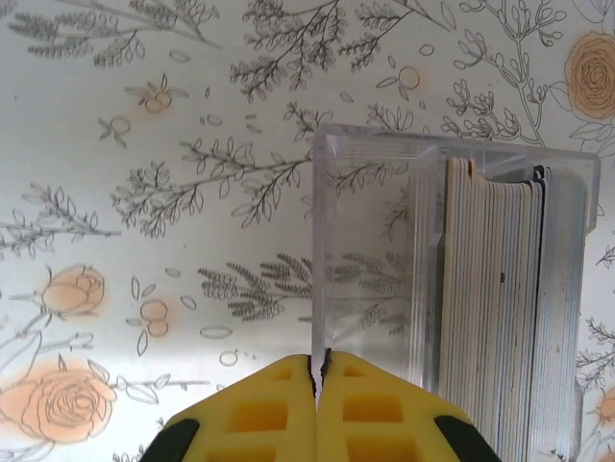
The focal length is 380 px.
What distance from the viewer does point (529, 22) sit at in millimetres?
160

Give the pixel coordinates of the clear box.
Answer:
[370,242]

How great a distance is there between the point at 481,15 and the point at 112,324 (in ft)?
0.61

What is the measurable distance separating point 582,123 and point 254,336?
175mm

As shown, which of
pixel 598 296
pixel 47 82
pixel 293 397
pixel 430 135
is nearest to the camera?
pixel 293 397

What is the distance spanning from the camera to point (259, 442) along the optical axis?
57 mm

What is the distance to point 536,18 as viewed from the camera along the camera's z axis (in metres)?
0.16

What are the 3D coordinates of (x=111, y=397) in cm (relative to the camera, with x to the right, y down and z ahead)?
(-7.0, 5.8, 13.0)

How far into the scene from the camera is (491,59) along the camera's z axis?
15.7 cm

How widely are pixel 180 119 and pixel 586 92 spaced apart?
17.9cm

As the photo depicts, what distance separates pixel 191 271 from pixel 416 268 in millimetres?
87

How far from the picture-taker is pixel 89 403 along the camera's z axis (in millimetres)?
128

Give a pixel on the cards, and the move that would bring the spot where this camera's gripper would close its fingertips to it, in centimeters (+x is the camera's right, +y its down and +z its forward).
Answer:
(500, 308), offset (6.5, -0.8, 3.7)

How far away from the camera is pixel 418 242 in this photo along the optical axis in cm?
15.0

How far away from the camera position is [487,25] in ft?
0.51

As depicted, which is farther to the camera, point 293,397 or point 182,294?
point 182,294

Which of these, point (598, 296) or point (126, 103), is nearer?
point (126, 103)

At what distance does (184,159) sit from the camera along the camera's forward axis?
130 mm

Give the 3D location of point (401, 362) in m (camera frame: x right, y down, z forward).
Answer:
(0.038, 0.055, 0.157)
